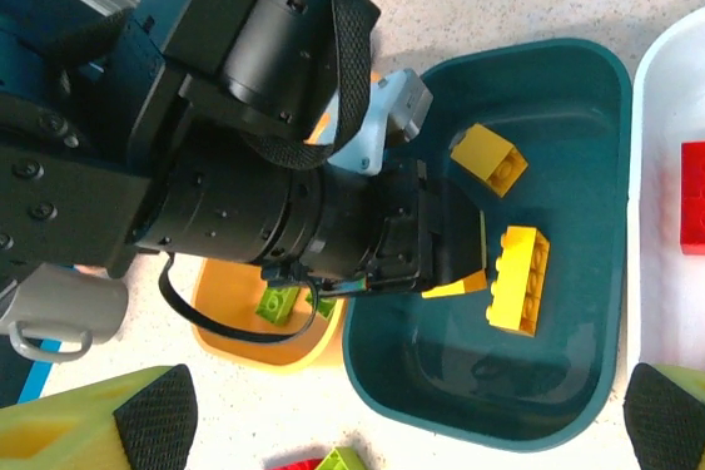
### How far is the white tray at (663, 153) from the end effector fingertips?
About 27.1 cm from the white tray at (663, 153).

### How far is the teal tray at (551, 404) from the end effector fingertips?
About 23.4 cm from the teal tray at (551, 404).

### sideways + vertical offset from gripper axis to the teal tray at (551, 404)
Aligning the claw with the teal tray at (551, 404) in the gripper frame takes 8.7 cm to the right and 16.3 cm down.

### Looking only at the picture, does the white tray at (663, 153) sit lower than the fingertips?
No.

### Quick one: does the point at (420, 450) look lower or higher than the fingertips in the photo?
In the photo, the point at (420, 450) appears lower than the fingertips.

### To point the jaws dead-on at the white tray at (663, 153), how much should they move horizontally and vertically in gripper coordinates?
It's 15.9 cm to the right and 3.1 cm down in the gripper's frame.

